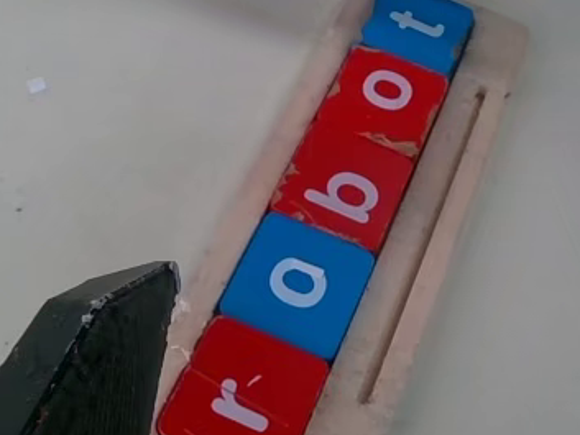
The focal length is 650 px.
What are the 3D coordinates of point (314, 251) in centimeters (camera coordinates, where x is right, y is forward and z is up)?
(0.7, 16.8, -0.9)

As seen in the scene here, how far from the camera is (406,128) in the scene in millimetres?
186

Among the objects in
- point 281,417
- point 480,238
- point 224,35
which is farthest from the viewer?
point 224,35

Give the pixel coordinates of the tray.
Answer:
(449, 179)

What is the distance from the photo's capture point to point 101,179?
7.36 inches

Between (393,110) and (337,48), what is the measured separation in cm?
3.3

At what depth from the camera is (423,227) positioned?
7.05 inches

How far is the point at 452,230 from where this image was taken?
17.8 centimetres

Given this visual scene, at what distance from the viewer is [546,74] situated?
206 mm

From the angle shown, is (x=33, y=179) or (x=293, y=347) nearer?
(x=293, y=347)

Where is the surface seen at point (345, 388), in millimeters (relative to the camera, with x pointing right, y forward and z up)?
(14, 157, -42)

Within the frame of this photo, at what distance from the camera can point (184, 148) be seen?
19.2cm

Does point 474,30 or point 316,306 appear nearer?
point 316,306

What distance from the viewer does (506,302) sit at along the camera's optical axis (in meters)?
0.170

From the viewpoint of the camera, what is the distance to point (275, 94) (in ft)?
0.662

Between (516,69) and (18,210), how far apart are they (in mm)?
155

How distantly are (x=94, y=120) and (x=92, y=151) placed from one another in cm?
1.1

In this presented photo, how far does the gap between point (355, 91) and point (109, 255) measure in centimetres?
8.4
